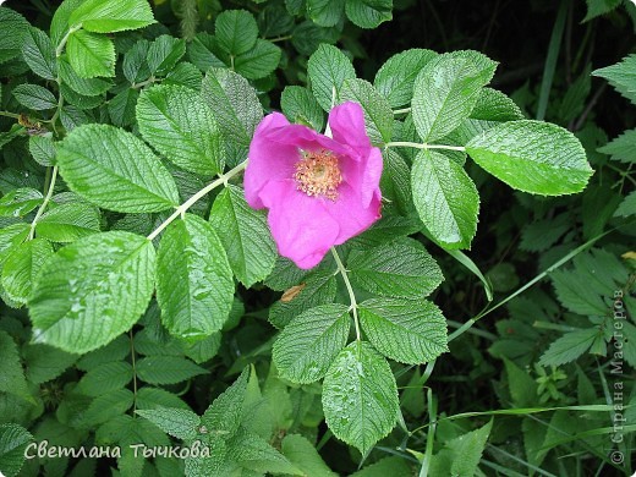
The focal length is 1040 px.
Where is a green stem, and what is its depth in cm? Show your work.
Pixel: (197, 198)
Edges: (147, 237), (246, 160)
Size in the image = √((246 - 147)² + (237 - 160)²) = 125 px
Real size ≈ 4.2 cm
Distance = focal length · real size / size in the image = 1040 · 4.2 / 125 = 34.9 cm
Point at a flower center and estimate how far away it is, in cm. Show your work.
Pixel: (318, 174)
Edges: (301, 149), (333, 199)
Size in the image = √((333 - 301)² + (199 - 149)²) = 59 px
Real size ≈ 2.1 cm
Distance = focal length · real size / size in the image = 1040 · 2.1 / 59 = 37.0 cm
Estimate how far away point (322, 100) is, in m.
0.39
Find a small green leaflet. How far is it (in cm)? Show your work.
Pixel: (92, 291)
Edges: (34, 340), (151, 242)
Size in the image = √((151 - 34)² + (340 - 242)²) = 153 px
Real size ≈ 4.7 cm
Distance = focal length · real size / size in the image = 1040 · 4.7 / 153 = 31.9 cm
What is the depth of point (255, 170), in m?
0.35
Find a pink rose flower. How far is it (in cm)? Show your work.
Pixel: (314, 182)
Edges: (303, 268), (332, 109)
Size in the image = √((332 - 303)² + (268 - 109)²) = 162 px
Real size ≈ 5.6 cm
Distance = focal length · real size / size in the image = 1040 · 5.6 / 162 = 36.0 cm
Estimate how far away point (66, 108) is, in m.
0.41
